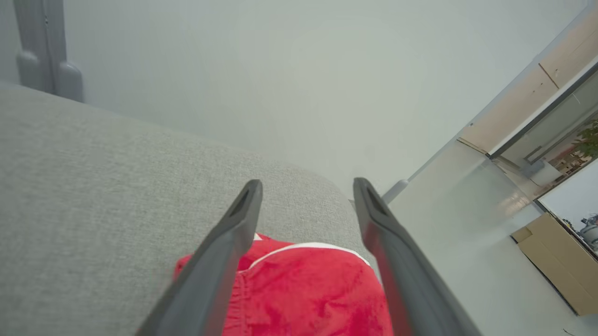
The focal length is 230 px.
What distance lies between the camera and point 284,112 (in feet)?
1.981

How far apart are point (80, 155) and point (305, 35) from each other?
1.463ft

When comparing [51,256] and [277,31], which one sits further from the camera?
[277,31]

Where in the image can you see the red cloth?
[309,289]

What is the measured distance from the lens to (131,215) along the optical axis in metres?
0.172

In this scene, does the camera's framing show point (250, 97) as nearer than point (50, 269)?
No

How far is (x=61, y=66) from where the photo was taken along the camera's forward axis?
0.437 meters

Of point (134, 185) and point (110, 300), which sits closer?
point (110, 300)

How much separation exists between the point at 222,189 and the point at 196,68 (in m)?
0.375

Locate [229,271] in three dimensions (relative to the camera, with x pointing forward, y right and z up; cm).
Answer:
(7.3, -2.2, -3.3)

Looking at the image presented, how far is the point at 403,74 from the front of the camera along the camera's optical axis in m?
0.587

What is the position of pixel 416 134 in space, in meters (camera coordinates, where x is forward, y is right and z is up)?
(0.742, 0.383, 0.104)

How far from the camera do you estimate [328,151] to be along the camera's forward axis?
28.56 inches

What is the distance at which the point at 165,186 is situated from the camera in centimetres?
20.5

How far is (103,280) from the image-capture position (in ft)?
0.448

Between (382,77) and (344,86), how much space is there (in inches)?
3.93

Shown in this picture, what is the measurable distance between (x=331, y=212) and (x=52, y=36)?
0.597 meters

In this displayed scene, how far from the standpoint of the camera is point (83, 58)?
437mm
